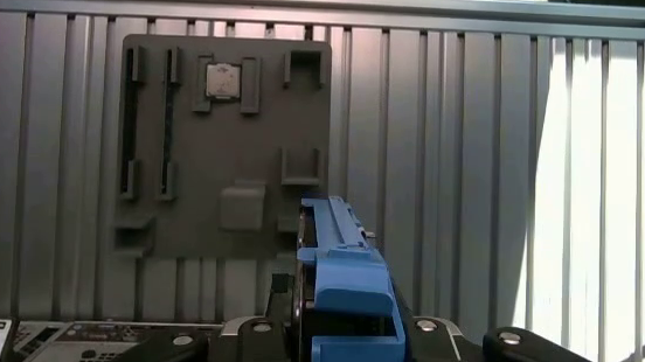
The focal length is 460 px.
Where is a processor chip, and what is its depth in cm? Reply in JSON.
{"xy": [220, 79], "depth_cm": 44.8}
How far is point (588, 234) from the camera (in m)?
0.486
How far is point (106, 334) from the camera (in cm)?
41.4
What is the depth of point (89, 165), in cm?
45.7
